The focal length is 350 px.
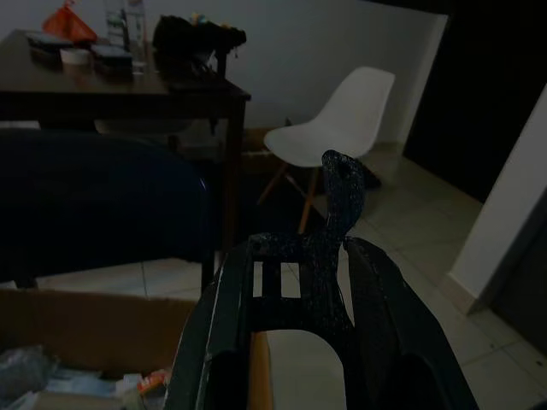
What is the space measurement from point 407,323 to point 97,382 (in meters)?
0.55

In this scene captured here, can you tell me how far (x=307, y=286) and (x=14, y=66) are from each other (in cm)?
112.8

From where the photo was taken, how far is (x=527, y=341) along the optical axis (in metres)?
1.19

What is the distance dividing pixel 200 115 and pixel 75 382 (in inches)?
26.23

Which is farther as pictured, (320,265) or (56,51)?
(56,51)

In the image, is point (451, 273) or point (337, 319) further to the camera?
point (451, 273)

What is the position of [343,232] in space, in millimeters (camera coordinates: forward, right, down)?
(107, 21, 10)

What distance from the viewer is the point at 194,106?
91.8cm

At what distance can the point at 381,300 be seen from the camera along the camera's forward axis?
7.6 centimetres

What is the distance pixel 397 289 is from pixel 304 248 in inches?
1.32

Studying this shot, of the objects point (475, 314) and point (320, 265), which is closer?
point (320, 265)

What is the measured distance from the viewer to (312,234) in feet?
0.35

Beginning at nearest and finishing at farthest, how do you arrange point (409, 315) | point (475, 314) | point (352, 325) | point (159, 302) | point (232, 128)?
point (409, 315) < point (352, 325) < point (159, 302) < point (232, 128) < point (475, 314)

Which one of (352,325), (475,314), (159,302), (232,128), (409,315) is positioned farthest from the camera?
(475,314)

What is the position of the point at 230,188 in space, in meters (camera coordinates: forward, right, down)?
(1.093, -0.136, -0.035)

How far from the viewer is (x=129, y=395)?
17.71 inches

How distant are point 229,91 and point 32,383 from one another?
76.5cm

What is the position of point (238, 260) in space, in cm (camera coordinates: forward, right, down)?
(9.1, -0.9, 1.6)

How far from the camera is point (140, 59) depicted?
1.10m

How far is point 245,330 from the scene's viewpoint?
7.1cm

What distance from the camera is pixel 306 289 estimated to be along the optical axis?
0.329 feet

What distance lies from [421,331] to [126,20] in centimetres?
119.5

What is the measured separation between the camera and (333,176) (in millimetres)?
113
